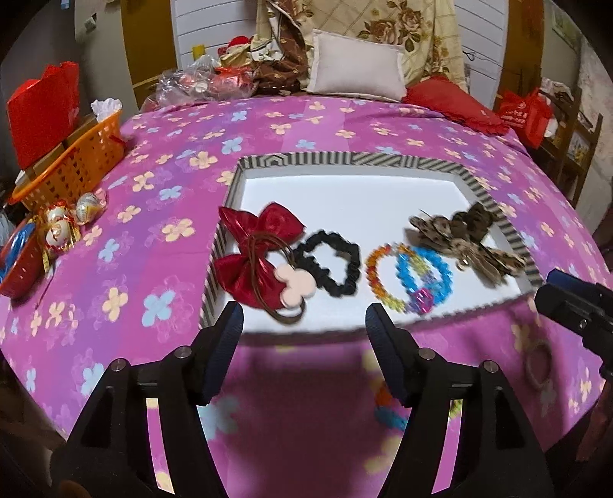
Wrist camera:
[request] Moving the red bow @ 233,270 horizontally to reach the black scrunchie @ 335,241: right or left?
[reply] Right.
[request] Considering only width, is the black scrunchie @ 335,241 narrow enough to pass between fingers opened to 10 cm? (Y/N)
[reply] Y.
